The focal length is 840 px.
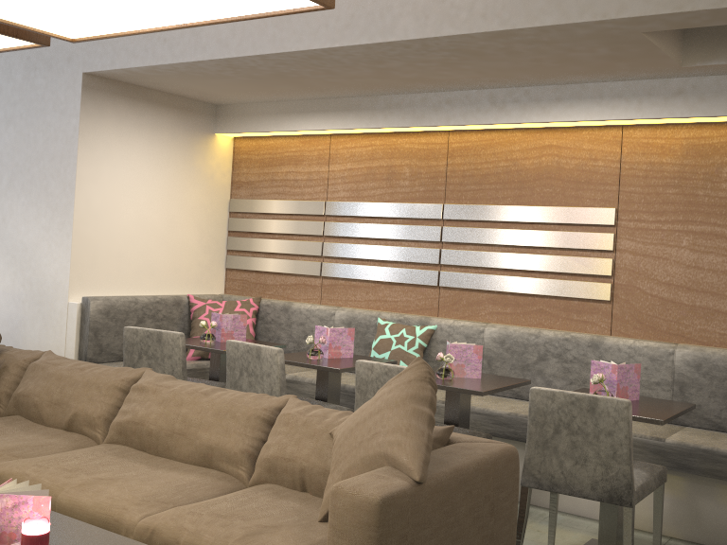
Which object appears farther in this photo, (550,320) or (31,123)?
(31,123)

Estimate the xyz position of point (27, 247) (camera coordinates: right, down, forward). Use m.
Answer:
(-2.08, -0.16, 5.29)

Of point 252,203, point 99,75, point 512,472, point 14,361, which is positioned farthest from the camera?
point 252,203

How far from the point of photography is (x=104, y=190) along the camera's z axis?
5.20 metres

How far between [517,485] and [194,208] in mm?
3665

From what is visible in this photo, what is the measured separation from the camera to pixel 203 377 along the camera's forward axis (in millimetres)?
5290

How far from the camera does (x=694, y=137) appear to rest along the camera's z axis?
13.8 ft

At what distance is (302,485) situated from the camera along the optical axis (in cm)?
285

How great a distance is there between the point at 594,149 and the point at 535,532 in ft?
6.70

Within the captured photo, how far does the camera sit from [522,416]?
4.14m

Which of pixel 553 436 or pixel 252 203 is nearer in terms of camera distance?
pixel 553 436

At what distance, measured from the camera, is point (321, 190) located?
5.60 m

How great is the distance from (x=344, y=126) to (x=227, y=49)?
1.12 meters

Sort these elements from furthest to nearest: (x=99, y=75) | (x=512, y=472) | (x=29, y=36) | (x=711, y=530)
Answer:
1. (x=99, y=75)
2. (x=711, y=530)
3. (x=29, y=36)
4. (x=512, y=472)

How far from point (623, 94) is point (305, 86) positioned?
6.08 feet

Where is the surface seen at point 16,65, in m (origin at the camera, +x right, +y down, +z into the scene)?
(-2.21, -1.32, 5.40)

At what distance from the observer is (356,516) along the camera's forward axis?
215cm

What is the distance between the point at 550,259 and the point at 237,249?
238 cm

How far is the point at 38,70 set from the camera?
5.26m

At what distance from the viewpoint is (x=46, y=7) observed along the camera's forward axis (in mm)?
2532

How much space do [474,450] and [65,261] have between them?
3292mm

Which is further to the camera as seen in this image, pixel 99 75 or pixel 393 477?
pixel 99 75

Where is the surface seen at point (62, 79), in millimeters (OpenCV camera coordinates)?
(-1817, -1168, 5118)
